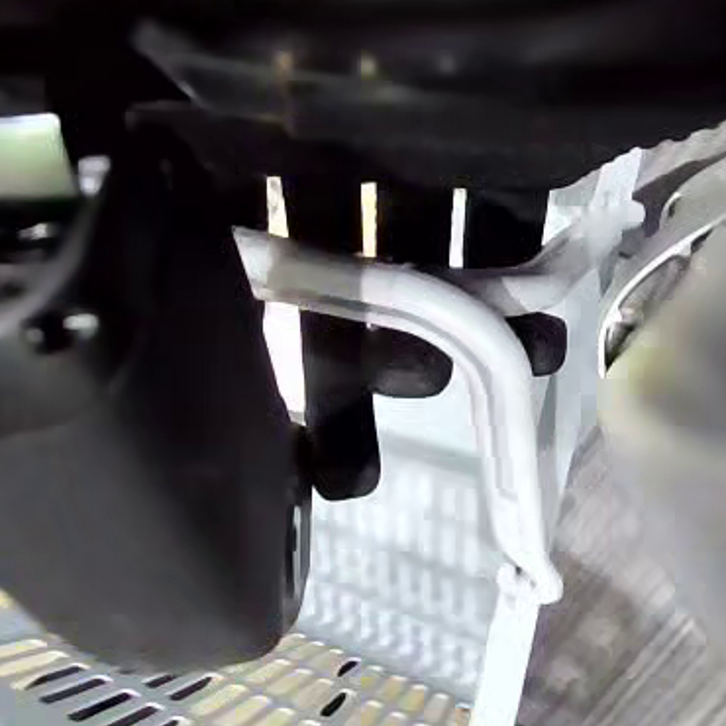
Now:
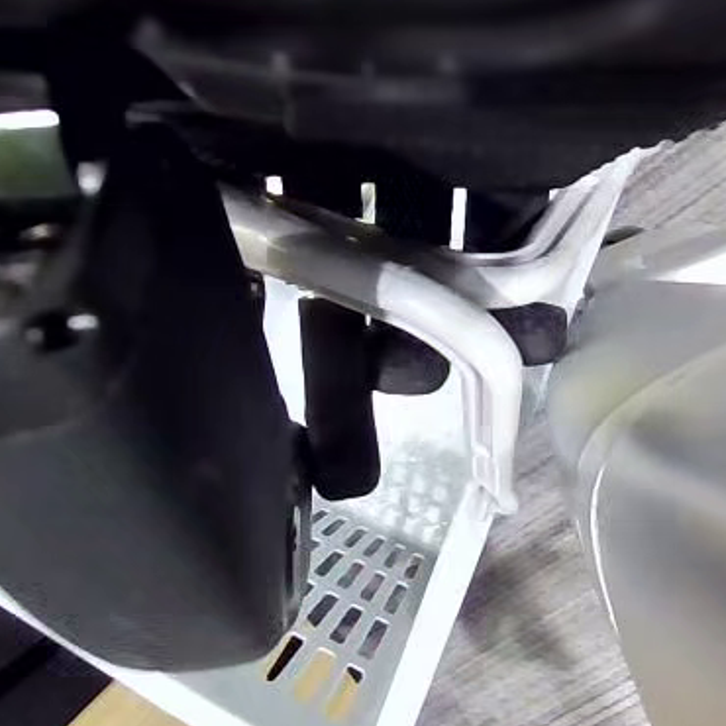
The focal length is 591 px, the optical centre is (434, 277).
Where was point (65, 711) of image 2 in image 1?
out of view
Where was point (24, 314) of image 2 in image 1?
on the gripper
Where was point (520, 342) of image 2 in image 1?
on the gripper
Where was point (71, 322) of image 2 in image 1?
on the gripper
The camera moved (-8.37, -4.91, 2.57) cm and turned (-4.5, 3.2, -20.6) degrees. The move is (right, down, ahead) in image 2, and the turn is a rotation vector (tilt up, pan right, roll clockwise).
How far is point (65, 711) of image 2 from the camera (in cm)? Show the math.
Match in image 1: out of view, so can't triangulate
Depth by eye: about 34.6 cm
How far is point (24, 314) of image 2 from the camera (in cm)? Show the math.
Match in image 1: it moves with the camera, so can't triangulate
Depth by eye: about 4.0 cm
